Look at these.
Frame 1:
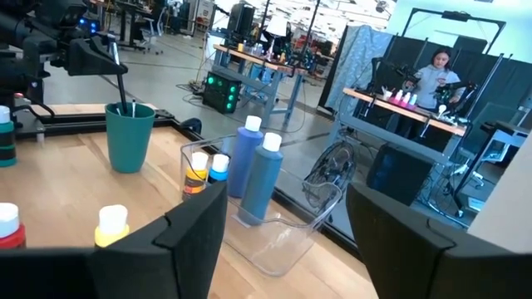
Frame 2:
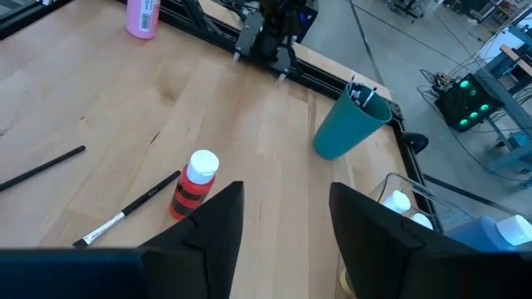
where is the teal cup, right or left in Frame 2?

right

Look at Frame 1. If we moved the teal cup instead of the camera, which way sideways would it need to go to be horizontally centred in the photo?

right

